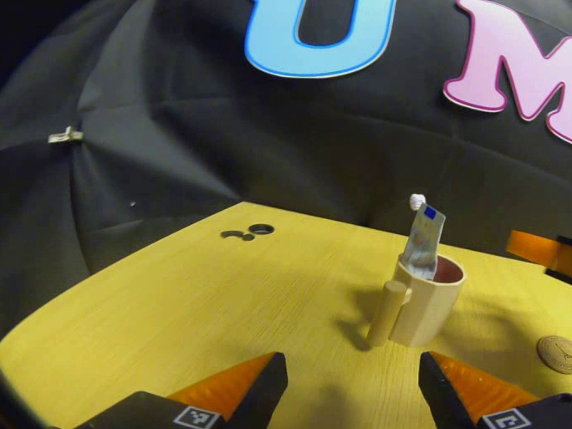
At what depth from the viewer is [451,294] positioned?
196mm

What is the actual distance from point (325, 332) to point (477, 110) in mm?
440

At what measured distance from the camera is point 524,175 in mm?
332

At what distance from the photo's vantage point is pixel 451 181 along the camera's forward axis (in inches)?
16.20

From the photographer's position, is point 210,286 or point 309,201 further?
point 309,201

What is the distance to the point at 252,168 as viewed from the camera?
1.902ft

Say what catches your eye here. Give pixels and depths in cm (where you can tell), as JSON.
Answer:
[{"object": "toothbrush", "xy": [416, 201]}, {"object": "rod-shaped handle", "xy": [387, 317], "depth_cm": 19.6}, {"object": "white-and-blue toothpaste tube", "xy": [424, 242]}, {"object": "light wooden desktop", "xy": [173, 325], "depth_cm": 24.6}, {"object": "small round brown coaster", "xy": [559, 353], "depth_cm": 14.9}]

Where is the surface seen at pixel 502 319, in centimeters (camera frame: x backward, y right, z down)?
(-23.9, 27.6, 15.6)

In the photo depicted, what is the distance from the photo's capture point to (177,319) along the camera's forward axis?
25.8cm

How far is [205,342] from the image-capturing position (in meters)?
0.229

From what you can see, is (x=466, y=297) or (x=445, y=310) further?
(x=466, y=297)

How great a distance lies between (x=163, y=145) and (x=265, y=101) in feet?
0.895

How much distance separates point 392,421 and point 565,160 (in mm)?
539

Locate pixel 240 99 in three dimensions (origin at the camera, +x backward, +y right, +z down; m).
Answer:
(-0.500, -0.106, -0.263)

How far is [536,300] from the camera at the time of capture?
0.265 m

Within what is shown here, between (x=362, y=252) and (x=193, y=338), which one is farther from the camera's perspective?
(x=362, y=252)

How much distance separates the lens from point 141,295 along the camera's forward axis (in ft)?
0.948

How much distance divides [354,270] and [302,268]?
77mm
